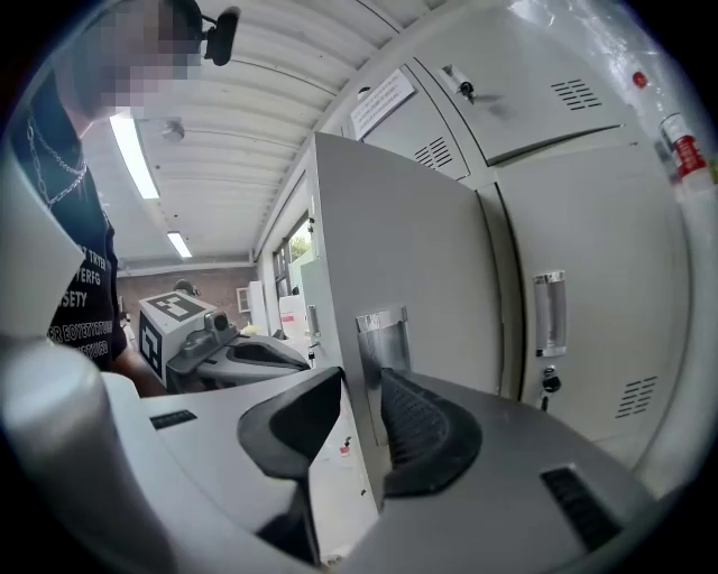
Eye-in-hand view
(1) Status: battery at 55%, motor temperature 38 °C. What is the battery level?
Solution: 55%
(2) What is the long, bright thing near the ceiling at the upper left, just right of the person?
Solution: A ceiling strip light
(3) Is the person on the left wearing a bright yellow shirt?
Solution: No, the person's shirt is dark with white lettering.
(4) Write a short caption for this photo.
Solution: A gripper reaches toward the handle of an open grey locker door while a person stands to the left.
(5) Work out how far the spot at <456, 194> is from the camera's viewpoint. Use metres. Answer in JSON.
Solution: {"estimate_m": 0.16}
